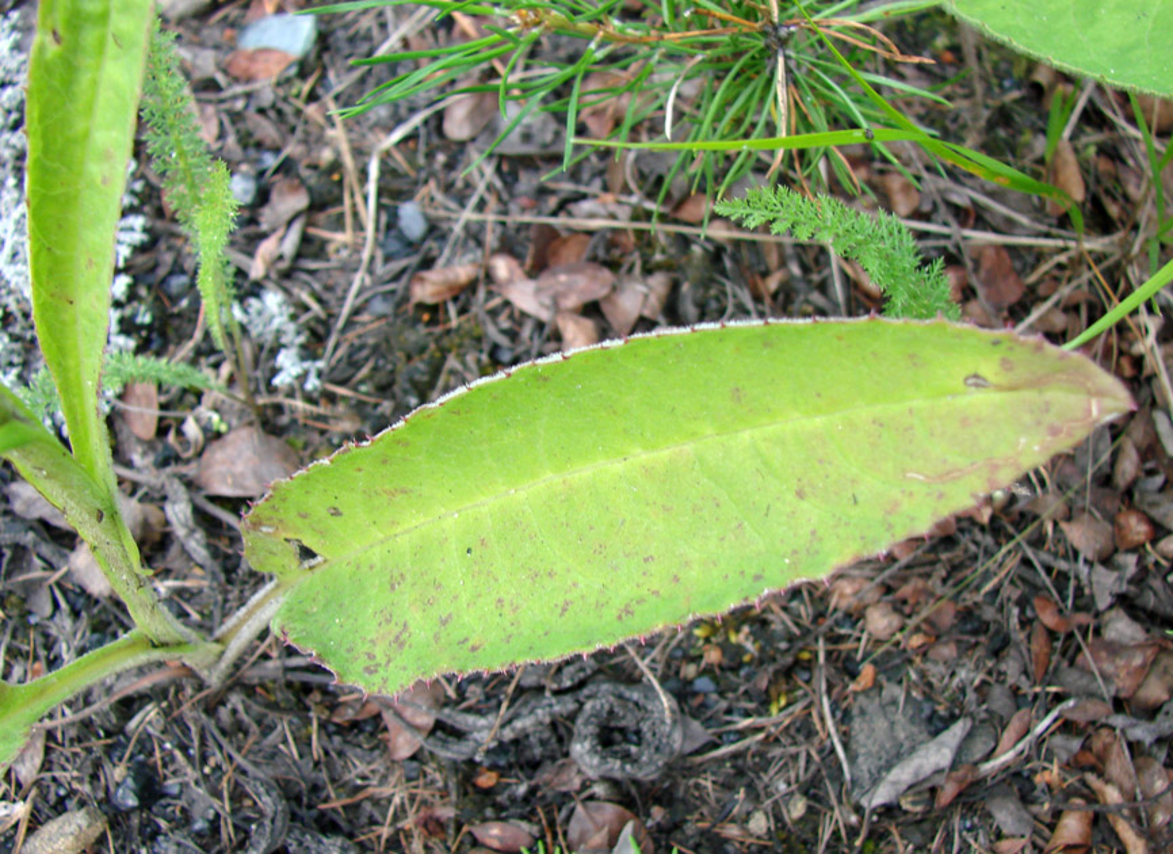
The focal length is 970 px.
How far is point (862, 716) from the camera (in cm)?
16.1
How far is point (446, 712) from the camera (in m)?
0.158
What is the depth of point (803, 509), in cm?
12.5
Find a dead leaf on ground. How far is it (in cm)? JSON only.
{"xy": [919, 765], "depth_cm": 15.7}
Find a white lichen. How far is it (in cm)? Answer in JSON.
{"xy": [281, 336], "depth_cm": 17.7}
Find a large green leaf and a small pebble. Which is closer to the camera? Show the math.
Large green leaf: pixel (652, 490), depth: about 13.1 cm
Small pebble: pixel (281, 34), depth: about 19.3 cm
Compare the depths: 13.1 < 19.3
Closer to the camera: large green leaf
